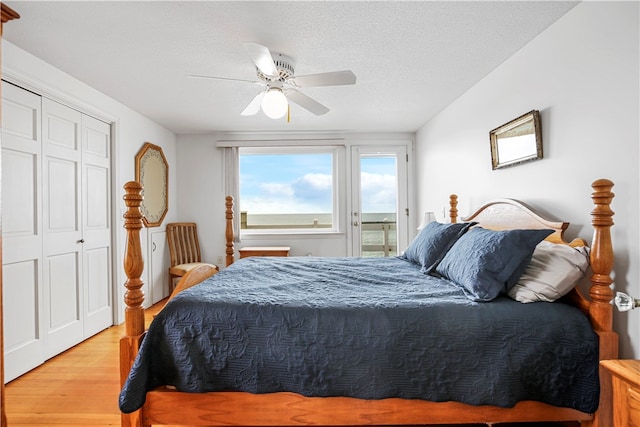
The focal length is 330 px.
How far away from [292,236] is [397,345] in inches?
140

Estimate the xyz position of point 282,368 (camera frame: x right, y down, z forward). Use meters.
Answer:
(-0.16, 0.67, 1.43)

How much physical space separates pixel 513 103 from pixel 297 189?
3170mm

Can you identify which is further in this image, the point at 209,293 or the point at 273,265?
the point at 273,265

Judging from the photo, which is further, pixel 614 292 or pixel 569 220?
pixel 569 220

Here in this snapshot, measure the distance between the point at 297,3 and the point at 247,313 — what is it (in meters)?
1.64

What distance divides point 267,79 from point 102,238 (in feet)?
7.46

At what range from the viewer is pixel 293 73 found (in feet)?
8.13

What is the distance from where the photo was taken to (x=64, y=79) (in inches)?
106

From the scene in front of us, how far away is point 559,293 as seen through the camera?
61.0 inches

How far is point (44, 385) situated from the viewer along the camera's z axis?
221cm

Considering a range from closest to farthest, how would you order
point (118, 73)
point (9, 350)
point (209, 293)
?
1. point (209, 293)
2. point (9, 350)
3. point (118, 73)

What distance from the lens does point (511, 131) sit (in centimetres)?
243

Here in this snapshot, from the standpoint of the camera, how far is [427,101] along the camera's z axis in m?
3.48

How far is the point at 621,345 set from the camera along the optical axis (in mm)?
1566

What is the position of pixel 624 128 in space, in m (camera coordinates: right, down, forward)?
(1.44, -0.40, 1.56)

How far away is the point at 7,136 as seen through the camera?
2248 millimetres

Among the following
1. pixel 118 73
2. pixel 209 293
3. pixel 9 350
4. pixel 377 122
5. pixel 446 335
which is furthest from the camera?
pixel 377 122

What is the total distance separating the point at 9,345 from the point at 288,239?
314 centimetres

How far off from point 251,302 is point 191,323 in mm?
271

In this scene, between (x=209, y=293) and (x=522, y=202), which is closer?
(x=209, y=293)

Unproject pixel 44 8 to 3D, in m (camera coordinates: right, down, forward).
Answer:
(-1.54, -1.14, 1.85)

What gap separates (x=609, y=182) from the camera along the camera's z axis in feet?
4.64
